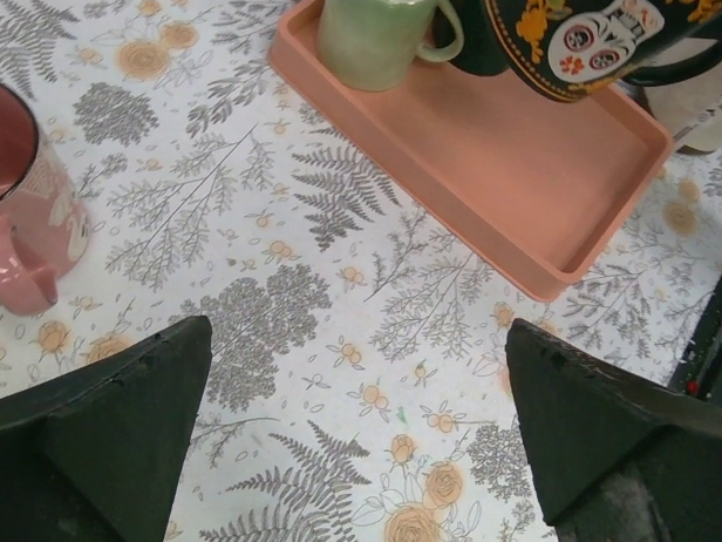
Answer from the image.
Name the side of the green mug at column 379, row 26 where the skull mug at column 590, row 26 is, left or right. Answer: Right.
If someone said the skull mug at column 590, row 26 is to the right of the green mug at column 379, row 26 in this photo, would they be right? Answer: Yes.
If you guide a person sharing the camera's view toward the tray at column 519, row 178 by clock directions, with 12 straight ahead, is it closer to 9 o'clock or 3 o'clock? Answer: 3 o'clock.
Raising the minimum range of a depth filter until one of the green mug at column 379, row 26 or the skull mug at column 590, row 26 is dropped, which goes first? Answer: The skull mug.
